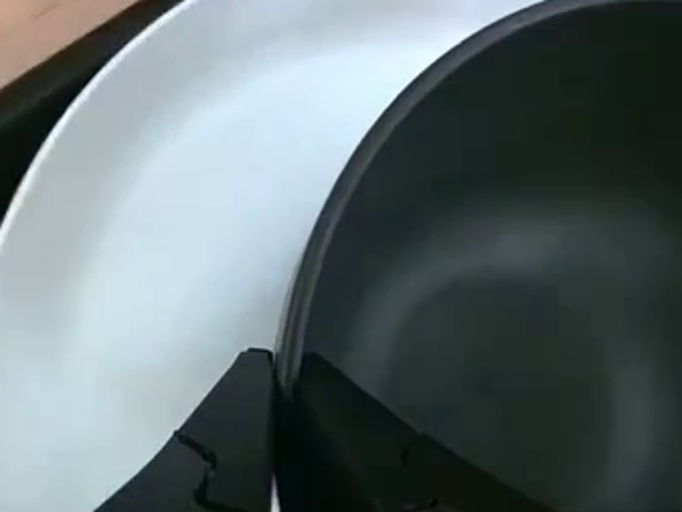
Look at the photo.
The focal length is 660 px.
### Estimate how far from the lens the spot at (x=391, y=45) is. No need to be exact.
It's about 8 inches away.

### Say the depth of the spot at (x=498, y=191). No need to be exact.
Somewhere near 6 inches.

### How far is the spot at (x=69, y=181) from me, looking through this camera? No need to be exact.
6 inches from the camera.

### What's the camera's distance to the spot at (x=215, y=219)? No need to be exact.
Its depth is about 7 inches.

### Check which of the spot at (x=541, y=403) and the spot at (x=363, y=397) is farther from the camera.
The spot at (x=541, y=403) is the farther one.

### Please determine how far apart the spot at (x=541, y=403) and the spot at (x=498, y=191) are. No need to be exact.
Looks like 2 inches.

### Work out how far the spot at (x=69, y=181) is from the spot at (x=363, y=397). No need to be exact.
I get 4 inches.

